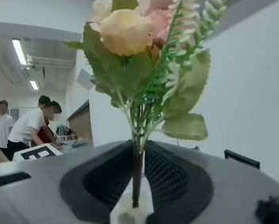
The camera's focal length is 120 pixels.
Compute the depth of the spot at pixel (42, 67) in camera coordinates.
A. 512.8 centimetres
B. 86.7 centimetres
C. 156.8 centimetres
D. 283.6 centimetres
D.

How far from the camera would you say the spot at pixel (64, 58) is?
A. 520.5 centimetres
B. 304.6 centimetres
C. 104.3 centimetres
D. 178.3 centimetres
B.

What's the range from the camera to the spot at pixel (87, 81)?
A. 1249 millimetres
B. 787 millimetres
A.

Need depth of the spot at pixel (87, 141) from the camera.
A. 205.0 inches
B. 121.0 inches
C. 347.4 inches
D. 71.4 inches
D.

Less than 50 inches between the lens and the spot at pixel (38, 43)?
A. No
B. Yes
A.

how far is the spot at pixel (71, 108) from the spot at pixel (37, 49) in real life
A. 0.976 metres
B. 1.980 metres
B.

